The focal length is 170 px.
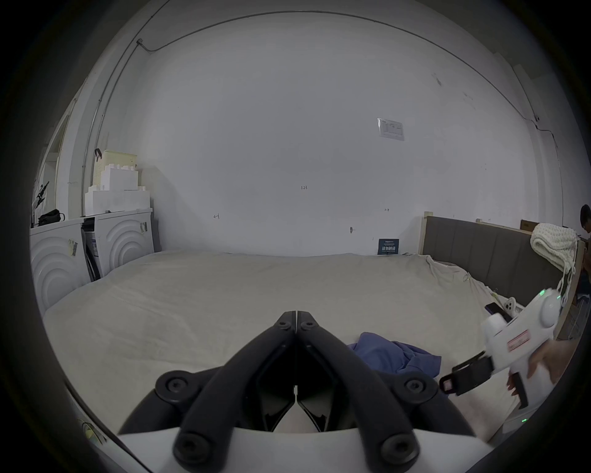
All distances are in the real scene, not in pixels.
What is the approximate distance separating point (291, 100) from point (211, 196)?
939mm

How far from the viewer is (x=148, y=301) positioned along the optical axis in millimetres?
461

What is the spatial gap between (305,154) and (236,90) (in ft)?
2.709

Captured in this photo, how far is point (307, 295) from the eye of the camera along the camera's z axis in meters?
0.629

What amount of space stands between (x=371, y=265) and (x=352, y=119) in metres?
1.033

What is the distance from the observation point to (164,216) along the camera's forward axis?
122.7cm

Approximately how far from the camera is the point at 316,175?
1137 millimetres

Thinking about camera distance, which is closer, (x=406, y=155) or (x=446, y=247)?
(x=446, y=247)

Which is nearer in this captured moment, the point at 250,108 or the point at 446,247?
the point at 446,247

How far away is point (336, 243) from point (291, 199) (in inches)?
17.32

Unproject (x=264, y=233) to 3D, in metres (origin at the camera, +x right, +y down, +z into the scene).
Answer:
(-0.226, -0.026, 1.220)

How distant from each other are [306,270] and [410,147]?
1.228 m

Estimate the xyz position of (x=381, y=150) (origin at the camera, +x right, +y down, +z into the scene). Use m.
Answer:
(0.628, -0.639, 1.081)

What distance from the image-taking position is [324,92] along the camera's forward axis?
1010 mm

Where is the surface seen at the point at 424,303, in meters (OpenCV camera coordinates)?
(0.478, 0.245, 0.504)

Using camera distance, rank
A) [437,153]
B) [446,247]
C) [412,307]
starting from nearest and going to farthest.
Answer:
[412,307], [446,247], [437,153]

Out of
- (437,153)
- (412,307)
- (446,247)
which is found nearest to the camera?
(412,307)

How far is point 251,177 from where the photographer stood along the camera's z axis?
3.785 feet

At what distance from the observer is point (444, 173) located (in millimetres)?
1073

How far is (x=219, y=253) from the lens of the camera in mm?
1134

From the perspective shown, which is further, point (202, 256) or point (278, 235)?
point (278, 235)

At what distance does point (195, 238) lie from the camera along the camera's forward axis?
1246mm

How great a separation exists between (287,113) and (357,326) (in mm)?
1330
